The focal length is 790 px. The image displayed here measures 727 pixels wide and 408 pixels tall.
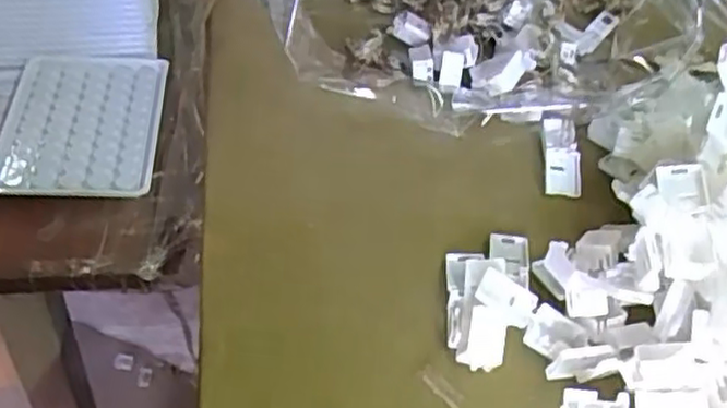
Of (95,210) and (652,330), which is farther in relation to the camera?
(95,210)

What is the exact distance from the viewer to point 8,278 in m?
0.433

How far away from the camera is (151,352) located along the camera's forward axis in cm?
118.2

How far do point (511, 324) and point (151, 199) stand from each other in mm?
227

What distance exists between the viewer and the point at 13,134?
485 mm

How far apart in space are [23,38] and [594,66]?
0.380 m

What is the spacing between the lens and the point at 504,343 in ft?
1.189

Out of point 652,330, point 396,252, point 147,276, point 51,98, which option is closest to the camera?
point 652,330

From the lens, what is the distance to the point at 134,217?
46.6cm

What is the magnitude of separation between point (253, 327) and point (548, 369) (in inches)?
5.30

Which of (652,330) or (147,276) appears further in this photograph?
(147,276)

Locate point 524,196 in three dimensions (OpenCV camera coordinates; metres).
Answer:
(0.087, -0.004, 0.436)

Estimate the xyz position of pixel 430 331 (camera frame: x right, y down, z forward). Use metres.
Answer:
(0.031, 0.059, 0.375)

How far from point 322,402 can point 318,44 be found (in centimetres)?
24.7

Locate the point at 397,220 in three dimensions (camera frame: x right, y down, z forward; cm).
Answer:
(1.8, 0.9, 41.5)

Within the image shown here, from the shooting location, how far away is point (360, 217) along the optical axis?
1.362 feet

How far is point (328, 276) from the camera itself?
15.35 inches

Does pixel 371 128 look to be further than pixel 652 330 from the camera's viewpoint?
Yes

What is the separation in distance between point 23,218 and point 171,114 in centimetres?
12.0

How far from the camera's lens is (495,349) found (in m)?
0.361

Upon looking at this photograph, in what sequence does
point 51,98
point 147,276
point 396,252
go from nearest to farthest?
point 396,252
point 147,276
point 51,98

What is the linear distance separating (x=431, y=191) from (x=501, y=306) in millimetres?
88

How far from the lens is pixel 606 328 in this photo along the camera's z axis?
365mm
